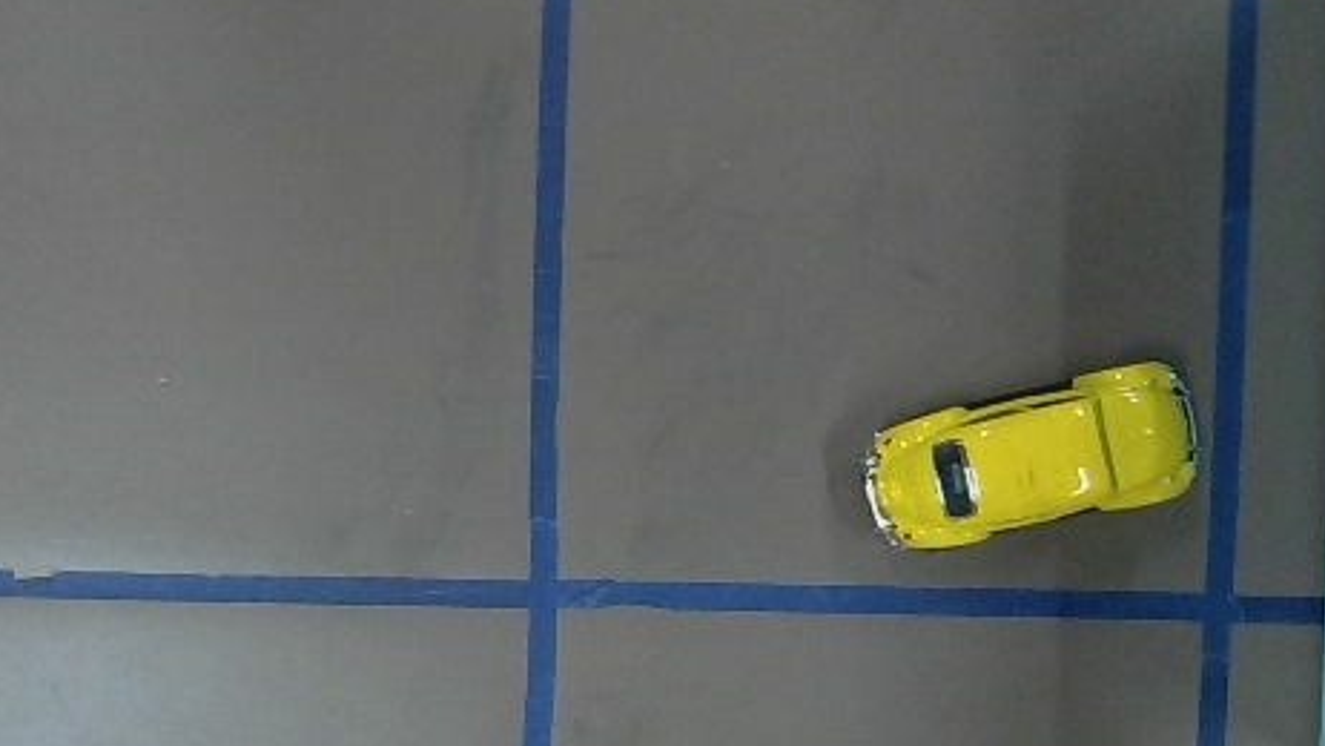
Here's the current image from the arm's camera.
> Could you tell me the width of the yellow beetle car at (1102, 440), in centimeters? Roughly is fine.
roughly 4 cm
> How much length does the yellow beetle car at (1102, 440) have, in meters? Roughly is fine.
roughly 0.11 m
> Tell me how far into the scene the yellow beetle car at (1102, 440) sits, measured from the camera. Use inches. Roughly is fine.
roughly 17 in
